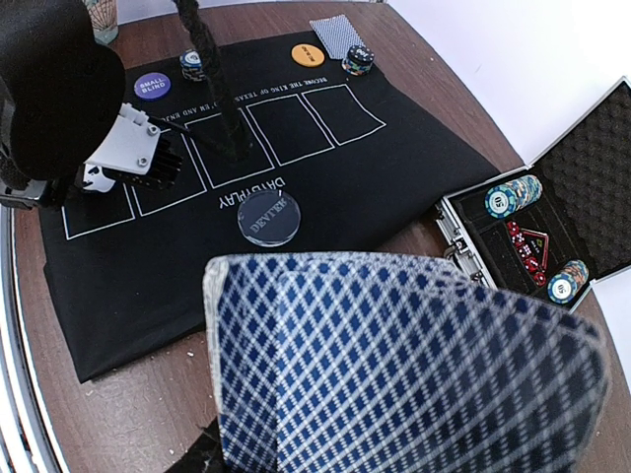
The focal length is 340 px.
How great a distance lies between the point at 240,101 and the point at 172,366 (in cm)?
30.1

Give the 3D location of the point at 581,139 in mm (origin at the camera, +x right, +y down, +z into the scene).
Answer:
(345, -125, 337)

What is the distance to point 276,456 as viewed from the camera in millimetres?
64

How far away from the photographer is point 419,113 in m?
0.410

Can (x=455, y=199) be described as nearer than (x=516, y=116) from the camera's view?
Yes

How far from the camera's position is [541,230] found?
406mm

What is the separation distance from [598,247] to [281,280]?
1.640 ft

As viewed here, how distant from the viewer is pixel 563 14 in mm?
324

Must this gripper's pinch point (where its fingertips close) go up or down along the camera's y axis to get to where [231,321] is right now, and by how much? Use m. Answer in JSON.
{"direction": "up", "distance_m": 0.038}

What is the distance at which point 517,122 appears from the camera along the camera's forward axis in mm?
473

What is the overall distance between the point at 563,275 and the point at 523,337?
1.400ft

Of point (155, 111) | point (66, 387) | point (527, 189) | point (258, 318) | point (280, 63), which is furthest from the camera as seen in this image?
point (280, 63)

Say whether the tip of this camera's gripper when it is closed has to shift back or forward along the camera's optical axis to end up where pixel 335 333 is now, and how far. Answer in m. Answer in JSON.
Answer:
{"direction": "back", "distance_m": 0.034}

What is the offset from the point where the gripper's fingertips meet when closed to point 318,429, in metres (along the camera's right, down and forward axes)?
(-0.002, -0.014, -0.031)

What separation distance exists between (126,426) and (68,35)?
10.92 inches

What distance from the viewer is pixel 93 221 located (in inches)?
10.41

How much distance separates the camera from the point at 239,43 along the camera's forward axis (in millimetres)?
423

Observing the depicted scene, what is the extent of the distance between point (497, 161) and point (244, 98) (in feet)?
1.241

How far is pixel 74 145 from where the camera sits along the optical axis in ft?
0.339

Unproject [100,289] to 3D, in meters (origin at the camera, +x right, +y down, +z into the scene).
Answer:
(-0.189, 0.048, 0.243)

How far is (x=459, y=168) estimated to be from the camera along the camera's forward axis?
1.152 feet

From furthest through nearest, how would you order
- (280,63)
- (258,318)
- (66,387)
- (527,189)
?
(280,63), (527,189), (66,387), (258,318)

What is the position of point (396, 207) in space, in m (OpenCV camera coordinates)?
(0.076, -0.026, 0.328)

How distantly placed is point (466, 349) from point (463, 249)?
30.7cm

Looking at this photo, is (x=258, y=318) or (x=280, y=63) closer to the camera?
(x=258, y=318)

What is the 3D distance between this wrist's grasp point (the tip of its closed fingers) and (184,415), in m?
0.204

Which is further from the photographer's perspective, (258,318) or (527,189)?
(527,189)
